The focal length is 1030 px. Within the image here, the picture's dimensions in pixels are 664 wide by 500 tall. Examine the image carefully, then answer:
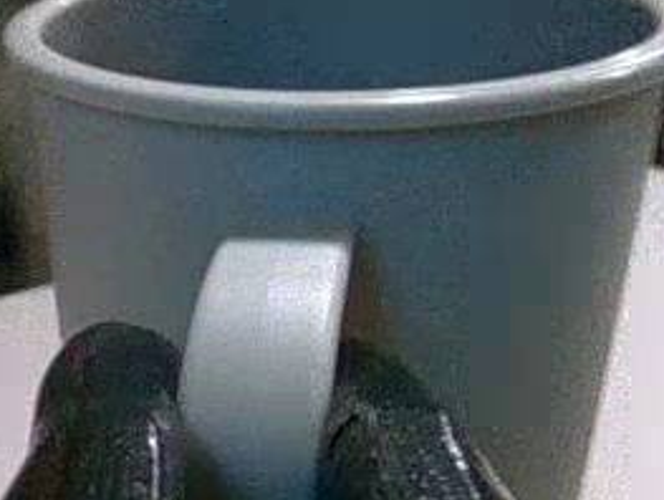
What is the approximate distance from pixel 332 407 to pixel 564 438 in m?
0.060

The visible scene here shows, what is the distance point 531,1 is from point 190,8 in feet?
0.164

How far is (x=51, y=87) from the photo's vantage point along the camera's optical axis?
11.1cm

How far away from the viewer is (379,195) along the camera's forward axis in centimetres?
10.0

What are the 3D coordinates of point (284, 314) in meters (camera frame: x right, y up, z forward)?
(-0.004, -0.005, 0.085)

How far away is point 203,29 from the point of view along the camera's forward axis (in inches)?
6.41

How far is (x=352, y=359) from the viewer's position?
3.62 inches

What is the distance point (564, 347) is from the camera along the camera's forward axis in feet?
0.409

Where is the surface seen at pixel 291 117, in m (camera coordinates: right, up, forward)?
(-0.004, 0.012, 0.095)

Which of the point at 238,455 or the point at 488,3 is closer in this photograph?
the point at 238,455

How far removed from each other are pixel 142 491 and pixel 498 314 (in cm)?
5.8

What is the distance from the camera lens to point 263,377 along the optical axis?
8.1 centimetres

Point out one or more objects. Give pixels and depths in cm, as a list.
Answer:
- grey mug (349,183): 9.9 cm

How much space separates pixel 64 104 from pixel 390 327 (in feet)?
0.141

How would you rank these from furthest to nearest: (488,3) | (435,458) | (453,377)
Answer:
(488,3), (453,377), (435,458)

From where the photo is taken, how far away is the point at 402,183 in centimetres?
10.0

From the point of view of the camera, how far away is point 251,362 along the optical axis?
82 millimetres

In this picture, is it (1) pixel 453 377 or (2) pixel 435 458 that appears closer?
(2) pixel 435 458
